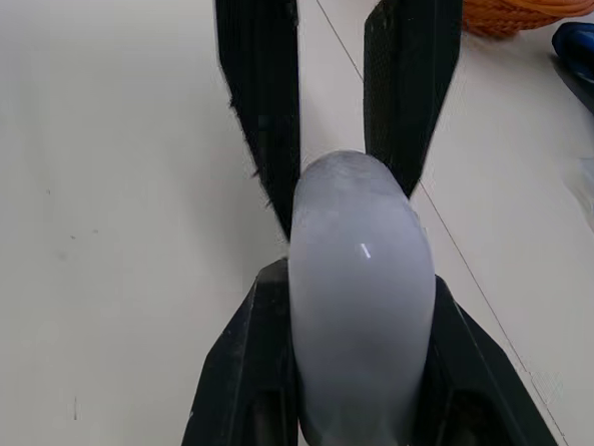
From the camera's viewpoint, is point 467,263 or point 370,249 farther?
point 467,263

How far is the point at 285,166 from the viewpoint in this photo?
0.084 m

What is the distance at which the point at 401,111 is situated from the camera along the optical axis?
0.084 meters

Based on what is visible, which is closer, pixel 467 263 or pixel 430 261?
pixel 430 261

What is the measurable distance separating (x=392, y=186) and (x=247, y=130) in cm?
3.4

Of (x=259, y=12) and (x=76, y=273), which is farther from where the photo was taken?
(x=76, y=273)

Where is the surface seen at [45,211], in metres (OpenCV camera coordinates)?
(-0.114, -0.005, 0.179)

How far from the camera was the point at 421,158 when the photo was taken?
8.5cm

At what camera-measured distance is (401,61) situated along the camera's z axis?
0.083 metres

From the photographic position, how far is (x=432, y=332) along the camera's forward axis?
0.211ft

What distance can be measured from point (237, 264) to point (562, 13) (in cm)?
38.6

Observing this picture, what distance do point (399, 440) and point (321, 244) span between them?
0.036 metres

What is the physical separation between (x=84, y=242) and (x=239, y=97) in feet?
0.430

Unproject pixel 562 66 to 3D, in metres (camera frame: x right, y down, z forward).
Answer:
(0.321, -0.189, 0.458)

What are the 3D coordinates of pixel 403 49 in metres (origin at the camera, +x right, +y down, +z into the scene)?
(0.023, -0.037, 0.082)

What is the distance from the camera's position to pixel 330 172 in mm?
70

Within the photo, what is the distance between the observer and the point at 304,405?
0.063 meters

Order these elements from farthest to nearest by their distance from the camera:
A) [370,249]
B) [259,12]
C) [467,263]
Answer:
[467,263] > [259,12] > [370,249]

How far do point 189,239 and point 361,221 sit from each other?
150 mm

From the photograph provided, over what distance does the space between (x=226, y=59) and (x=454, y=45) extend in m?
0.047

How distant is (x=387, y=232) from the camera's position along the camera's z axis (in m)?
0.058

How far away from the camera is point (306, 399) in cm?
6.2

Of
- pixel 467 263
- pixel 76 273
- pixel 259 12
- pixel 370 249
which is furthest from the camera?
pixel 467 263
